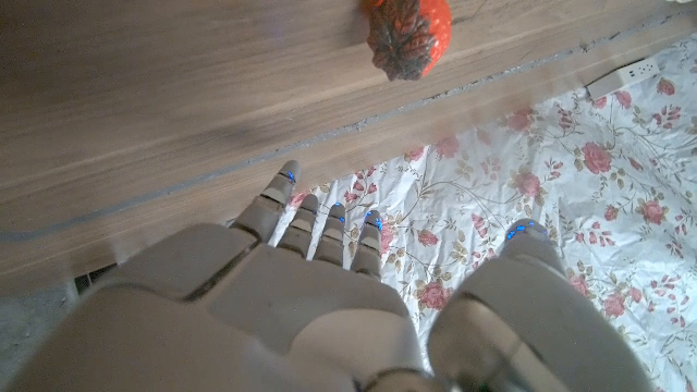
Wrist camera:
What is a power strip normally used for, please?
Plugging in electrical devices
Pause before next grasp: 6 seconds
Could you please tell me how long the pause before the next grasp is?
6 seconds
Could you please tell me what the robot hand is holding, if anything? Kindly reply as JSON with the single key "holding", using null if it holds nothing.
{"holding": null}
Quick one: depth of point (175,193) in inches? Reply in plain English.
That's 10.0 in.
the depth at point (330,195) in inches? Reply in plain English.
20.8 in from the camera.
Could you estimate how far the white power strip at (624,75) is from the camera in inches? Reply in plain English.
About 24.4 in from the camera.
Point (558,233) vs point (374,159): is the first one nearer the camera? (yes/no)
no
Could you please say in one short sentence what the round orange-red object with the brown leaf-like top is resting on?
It is resting on the wooden surface.
